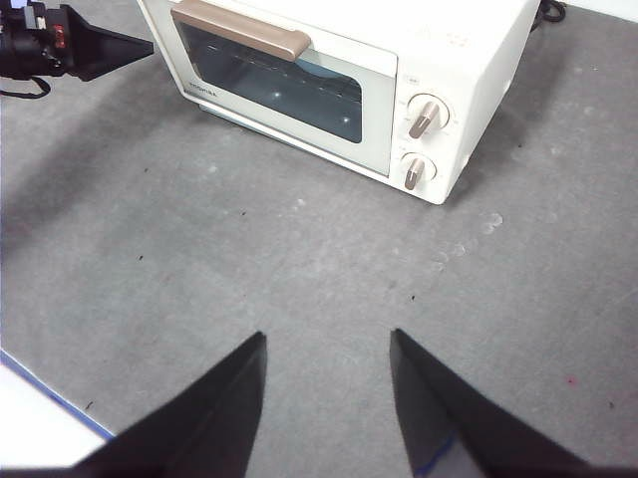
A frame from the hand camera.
Question: Distance from the oven at pixel (470, 119) to the spot at (336, 428)? Give it in cm. Roughly is fine.
Answer: I get 29 centimetres.

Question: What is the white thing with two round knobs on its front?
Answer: A toaster oven

Question: The spot at (19, 389) is how far from the camera? Give it in cm. Roughly is fine.
Answer: 44 centimetres or so.

Question: Please report the distance between the lens and the oven at pixel (470, 119). Give it in cm. Roughly is fine.
Answer: 37 centimetres, roughly.

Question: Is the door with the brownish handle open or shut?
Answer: It looks shut

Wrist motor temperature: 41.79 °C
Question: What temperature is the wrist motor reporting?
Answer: The wrist motor is reporting 41.79 °C.

Question: What is the depth value of the spot at (552, 285)? Give it in cm. Roughly is fine.
Answer: It's 46 centimetres away.

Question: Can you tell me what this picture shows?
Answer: A white toaster oven sits on a scuffed grey surface, with dark gripper fingers at the bottom edge and part of another black gripper at the upper left.

